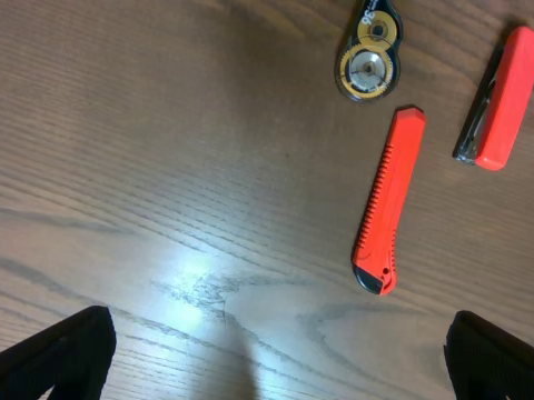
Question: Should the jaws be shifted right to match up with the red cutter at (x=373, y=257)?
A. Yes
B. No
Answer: A

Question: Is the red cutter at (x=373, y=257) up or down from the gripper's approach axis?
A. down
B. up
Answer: A

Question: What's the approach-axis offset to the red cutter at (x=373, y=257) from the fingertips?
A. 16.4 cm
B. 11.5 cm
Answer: A

